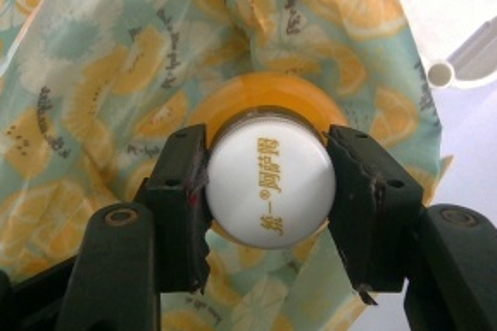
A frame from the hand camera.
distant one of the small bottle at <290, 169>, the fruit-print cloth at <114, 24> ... fruit-print cloth
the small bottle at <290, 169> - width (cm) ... 3
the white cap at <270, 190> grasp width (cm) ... 3
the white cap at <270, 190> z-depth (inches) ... 4
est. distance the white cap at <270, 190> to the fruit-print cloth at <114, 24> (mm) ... 94
